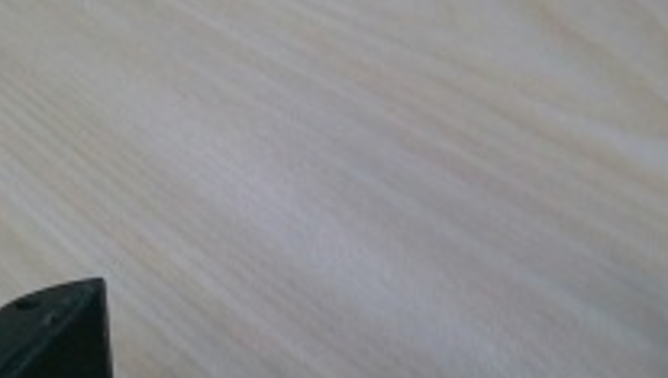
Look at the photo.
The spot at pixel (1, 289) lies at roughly 13.3 cm from the camera.
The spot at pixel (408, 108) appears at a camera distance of 15.3 cm.
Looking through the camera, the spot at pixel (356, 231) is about 13.7 cm away.
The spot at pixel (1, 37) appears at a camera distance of 16.9 cm.
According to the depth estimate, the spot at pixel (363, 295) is 13.0 cm from the camera.
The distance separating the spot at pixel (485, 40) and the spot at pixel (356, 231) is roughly 5.7 cm.
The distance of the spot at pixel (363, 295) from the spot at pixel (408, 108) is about 4.5 cm.
